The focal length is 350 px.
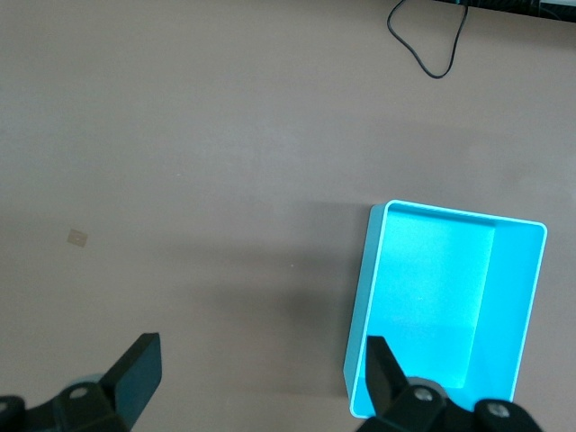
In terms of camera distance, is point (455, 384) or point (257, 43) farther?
point (455, 384)

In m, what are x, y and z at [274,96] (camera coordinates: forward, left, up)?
(0.559, 0.026, 0.194)

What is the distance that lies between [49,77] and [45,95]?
29 mm

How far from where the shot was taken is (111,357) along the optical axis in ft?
1.891

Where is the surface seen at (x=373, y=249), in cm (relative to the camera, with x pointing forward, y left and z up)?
(51.2, -12.3, -4.8)

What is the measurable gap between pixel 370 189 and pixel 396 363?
1.548 feet

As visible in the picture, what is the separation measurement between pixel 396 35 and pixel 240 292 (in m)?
0.492

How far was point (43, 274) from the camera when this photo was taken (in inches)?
22.11

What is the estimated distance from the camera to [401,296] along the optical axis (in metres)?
0.591

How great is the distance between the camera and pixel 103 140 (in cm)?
55.1

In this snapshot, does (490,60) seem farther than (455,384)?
No

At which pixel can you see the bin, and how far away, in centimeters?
[360,298], 54.6 centimeters

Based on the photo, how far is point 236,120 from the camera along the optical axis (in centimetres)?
55.8

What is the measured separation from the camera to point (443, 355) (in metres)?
0.603

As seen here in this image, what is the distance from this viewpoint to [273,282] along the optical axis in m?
0.580

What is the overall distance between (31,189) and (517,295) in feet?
2.552

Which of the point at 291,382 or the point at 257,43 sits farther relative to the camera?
the point at 291,382

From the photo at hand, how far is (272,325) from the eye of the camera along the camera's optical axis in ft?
1.919
